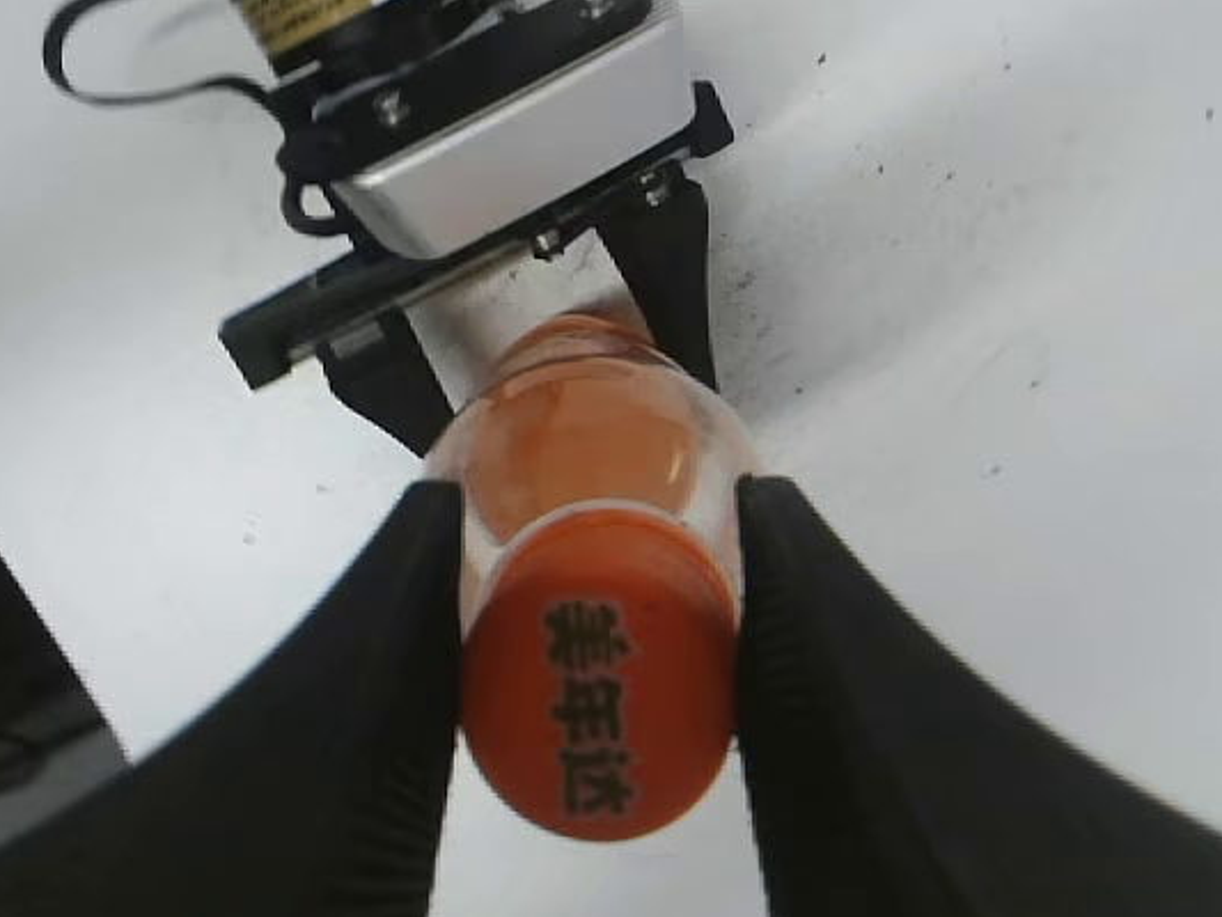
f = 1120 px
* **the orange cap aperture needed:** 2.5 centimetres.
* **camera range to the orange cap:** 10.3 centimetres.
